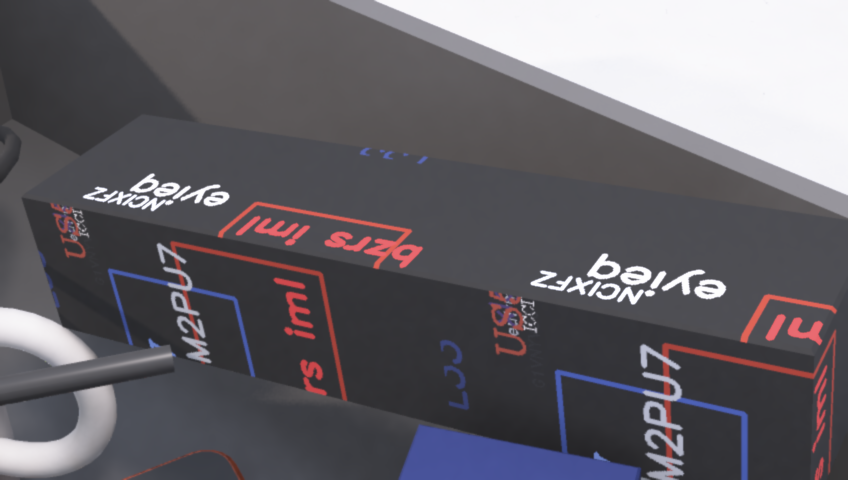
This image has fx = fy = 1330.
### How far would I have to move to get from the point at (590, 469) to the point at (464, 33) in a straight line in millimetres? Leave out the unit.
358

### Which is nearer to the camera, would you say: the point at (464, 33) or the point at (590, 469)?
point at (590, 469)

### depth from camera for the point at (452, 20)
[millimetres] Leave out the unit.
596

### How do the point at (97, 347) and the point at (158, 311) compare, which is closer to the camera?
point at (158, 311)

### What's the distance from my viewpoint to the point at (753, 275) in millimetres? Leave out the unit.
253

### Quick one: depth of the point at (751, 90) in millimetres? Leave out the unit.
559

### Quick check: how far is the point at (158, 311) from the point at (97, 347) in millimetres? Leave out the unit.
128

